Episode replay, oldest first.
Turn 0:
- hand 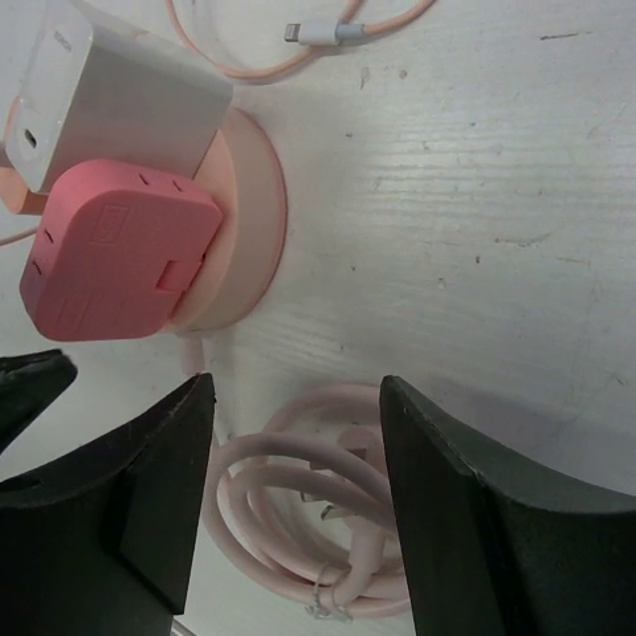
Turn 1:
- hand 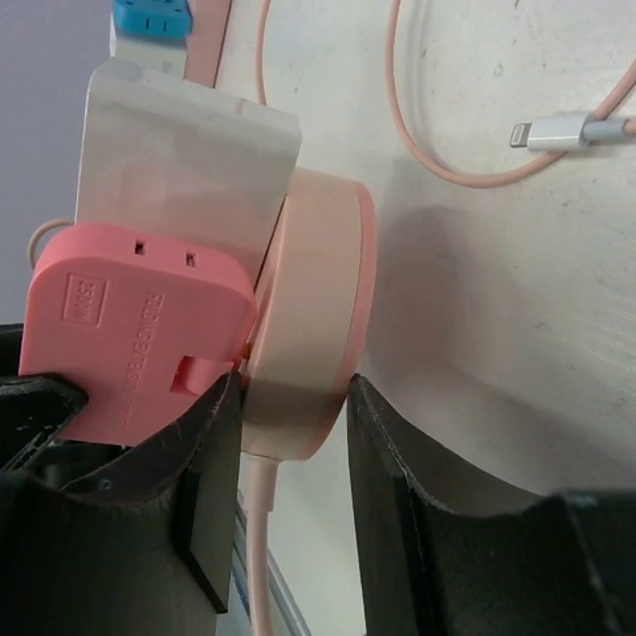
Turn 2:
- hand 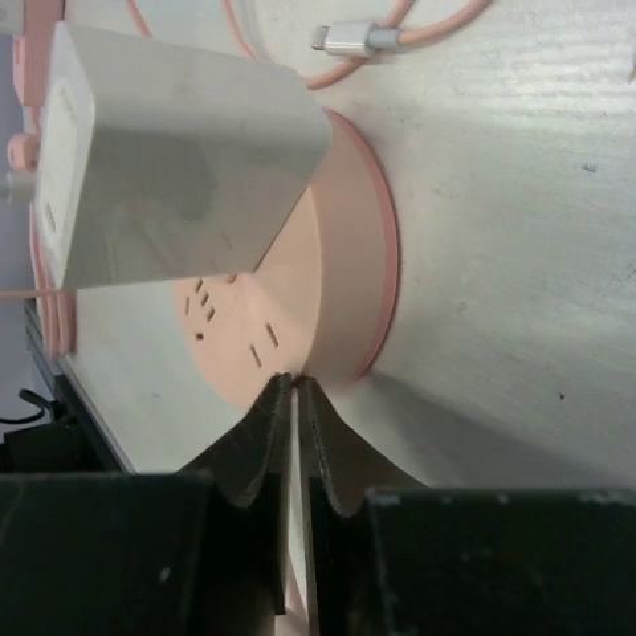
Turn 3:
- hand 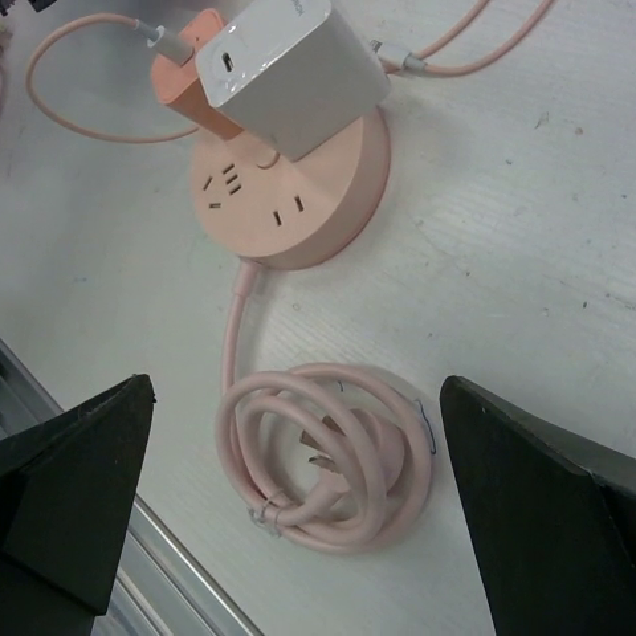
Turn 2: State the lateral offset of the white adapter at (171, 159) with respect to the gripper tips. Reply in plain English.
The side offset from the fingertips to the white adapter at (171, 159) works out to 25 millimetres left.
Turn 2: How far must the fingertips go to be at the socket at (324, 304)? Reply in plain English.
The distance separating the socket at (324, 304) from the fingertips is 28 millimetres.
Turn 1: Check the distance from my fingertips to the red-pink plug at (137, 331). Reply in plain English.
The distance separating the red-pink plug at (137, 331) from the fingertips is 47 millimetres.
